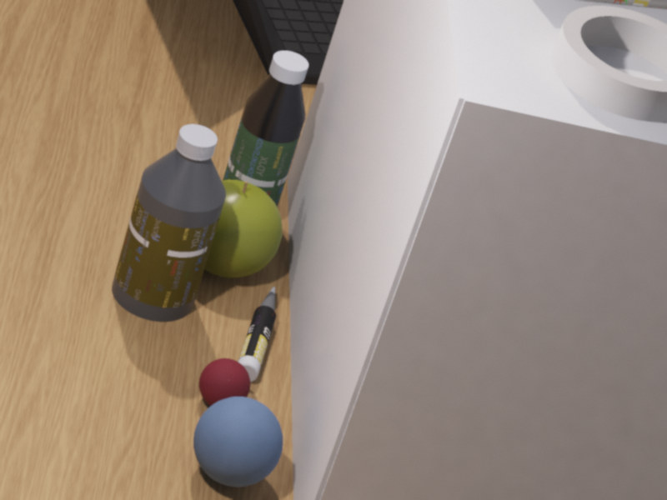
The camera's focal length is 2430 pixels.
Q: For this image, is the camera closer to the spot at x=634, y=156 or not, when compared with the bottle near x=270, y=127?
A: yes
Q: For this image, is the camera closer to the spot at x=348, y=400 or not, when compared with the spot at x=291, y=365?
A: yes
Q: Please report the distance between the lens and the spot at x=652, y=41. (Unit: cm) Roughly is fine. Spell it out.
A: one hundred sixty-four centimetres
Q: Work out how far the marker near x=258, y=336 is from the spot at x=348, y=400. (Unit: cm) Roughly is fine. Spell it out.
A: twenty-six centimetres
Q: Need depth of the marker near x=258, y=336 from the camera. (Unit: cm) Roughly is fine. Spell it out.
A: one hundred ninety-four centimetres
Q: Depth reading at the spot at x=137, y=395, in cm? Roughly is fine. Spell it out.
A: one hundred eighty-seven centimetres
